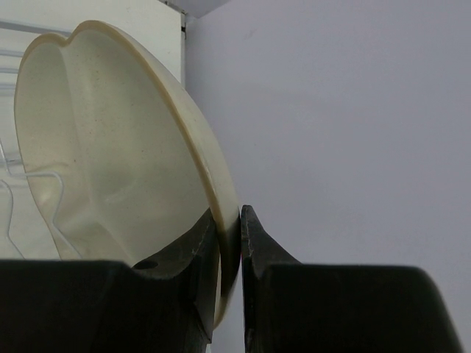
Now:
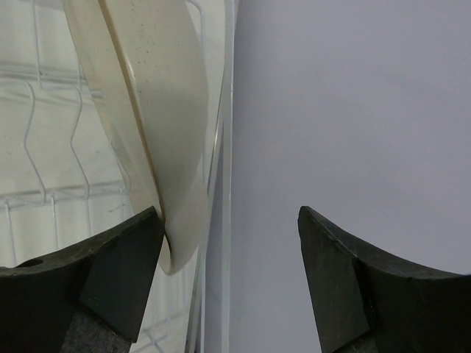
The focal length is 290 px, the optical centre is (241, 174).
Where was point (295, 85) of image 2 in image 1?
[247, 135]
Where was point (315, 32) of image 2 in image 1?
[256, 88]
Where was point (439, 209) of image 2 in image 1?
[384, 225]
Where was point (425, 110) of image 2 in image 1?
[356, 146]
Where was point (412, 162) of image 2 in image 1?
[356, 189]
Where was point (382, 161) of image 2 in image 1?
[332, 192]
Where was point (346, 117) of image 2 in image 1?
[296, 158]
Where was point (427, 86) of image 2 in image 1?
[354, 126]
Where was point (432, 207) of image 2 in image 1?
[379, 225]
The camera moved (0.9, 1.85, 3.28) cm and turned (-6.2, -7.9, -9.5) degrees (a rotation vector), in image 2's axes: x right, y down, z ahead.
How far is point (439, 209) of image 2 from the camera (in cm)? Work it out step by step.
In image 1: (384, 225)
Lens distortion: small
With the camera's turn undone = (384, 225) rotated by (6.2, 7.9, 9.5) degrees = (425, 224)
Parallax in y = 224 - 209 = 15 px
Pixels from centre = 224 - 174 = 50 px
Depth = (focal length * move down - pixels from centre * move ahead) / parallax = (290 * 1.85 - 50 * 3.28) / 15 = (536.5 - 164) / 15 = 372.5 / 15 = 24.8 cm
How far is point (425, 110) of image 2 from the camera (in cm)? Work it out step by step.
In image 1: (356, 146)
Lens distortion: small
With the camera's turn undone = (356, 146) rotated by (6.2, 7.9, 9.5) degrees = (413, 136)
Parallax in y = 136 - 110 = 26 px
Pixels from centre = 136 - 174 = -38 px
Depth = (focal length * move down - pixels from centre * move ahead) / parallax = (290 * 1.85 - (-38) * 3.28) / 26 = (536.5 - (-124.64)) / 26 = 661.14 / 26 = 25.4 cm
